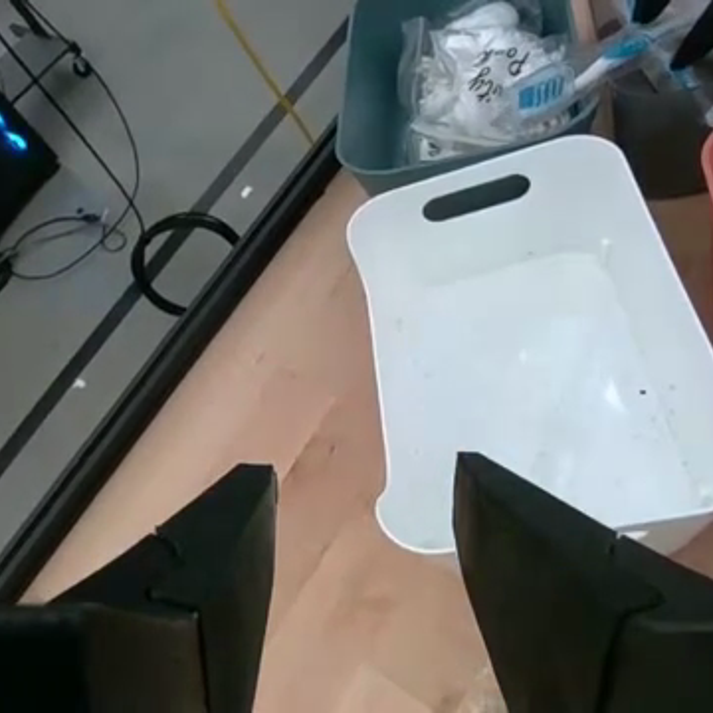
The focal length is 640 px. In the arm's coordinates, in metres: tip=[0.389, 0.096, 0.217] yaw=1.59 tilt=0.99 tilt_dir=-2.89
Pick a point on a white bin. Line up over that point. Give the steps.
White bin: pixel (555, 377)
Going straight down, the gripper lands at: (493, 675)
Gap right in the picture ~ 0.056 m
Gap up in the picture ~ 0.139 m
Picture right, in the arm's axes = (cos(yaw), sin(yaw)) = (cos(1.59), sin(1.59)) = (-0.019, 1.000)
Picture up, in the arm's axes = (-sin(yaw), cos(yaw)) = (-1.000, -0.019)
Move = gap right * picture right + gap up * picture up = 0.056 * (-0.019, 1.000) + 0.139 * (-1.000, -0.019) = (-0.140, 0.053) m
New position = tip + move = (0.389, 0.096) + (-0.140, 0.053) = (0.249, 0.149) m
Distance to move = sqrt((-0.140)**2 + 0.053**2) = 0.150 m
Lined up already (within 0.02 m)? 0.150 >= 0.02, so no
